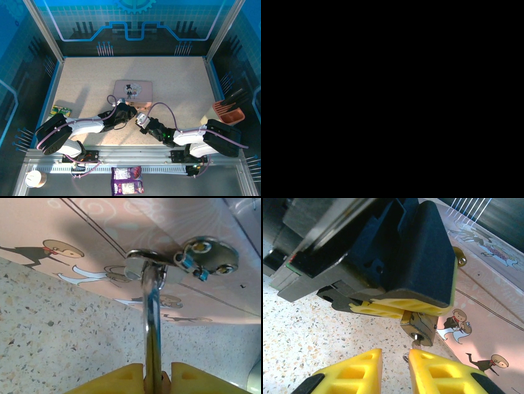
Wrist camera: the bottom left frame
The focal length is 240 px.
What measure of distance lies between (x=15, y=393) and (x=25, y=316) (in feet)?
0.138

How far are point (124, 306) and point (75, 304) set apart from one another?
0.044 m

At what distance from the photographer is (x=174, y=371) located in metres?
0.081

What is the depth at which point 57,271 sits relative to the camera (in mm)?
118

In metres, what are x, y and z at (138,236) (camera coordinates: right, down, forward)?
(0.002, -0.016, 0.067)

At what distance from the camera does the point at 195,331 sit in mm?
277

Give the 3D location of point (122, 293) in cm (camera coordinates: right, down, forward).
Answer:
(-0.4, -0.2, 13.8)

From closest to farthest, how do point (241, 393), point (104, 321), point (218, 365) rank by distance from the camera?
point (241, 393)
point (104, 321)
point (218, 365)

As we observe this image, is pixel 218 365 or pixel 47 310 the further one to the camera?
pixel 218 365

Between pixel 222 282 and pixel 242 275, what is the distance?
0.010 m

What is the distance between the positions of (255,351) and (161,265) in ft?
1.513

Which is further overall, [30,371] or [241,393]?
[30,371]

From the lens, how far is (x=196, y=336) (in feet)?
0.925

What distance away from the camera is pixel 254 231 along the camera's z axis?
0.239 ft

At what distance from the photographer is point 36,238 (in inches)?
3.34

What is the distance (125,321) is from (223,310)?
3.33 inches

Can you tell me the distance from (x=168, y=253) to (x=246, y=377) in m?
0.440

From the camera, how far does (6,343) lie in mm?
134

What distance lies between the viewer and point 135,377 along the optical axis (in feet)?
0.257

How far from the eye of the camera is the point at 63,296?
155 mm

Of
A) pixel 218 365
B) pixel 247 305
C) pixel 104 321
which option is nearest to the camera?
pixel 247 305

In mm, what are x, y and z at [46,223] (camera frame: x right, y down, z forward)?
(-24, -21, 72)

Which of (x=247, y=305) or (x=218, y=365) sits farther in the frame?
(x=218, y=365)
